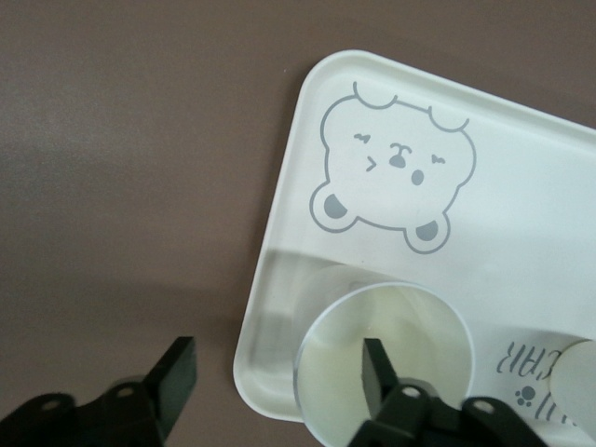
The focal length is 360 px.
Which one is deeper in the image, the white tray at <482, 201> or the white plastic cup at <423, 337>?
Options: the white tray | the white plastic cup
the white tray
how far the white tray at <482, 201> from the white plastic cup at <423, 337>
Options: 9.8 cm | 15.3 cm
9.8 cm
